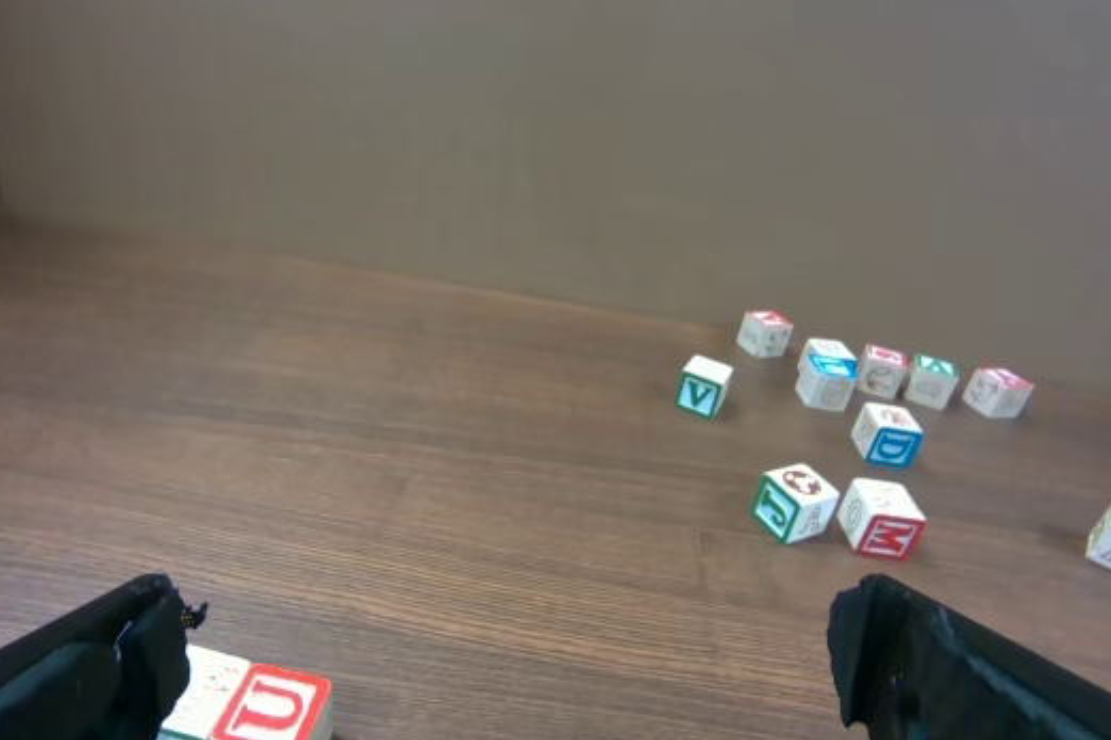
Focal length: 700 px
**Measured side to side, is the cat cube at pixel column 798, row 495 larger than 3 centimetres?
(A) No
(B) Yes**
(B)

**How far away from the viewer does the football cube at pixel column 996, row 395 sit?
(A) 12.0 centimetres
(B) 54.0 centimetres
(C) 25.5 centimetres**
(B)

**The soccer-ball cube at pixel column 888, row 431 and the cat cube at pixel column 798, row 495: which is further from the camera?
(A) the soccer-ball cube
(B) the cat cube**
(A)

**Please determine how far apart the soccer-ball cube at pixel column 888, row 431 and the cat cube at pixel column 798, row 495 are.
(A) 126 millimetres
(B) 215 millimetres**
(A)

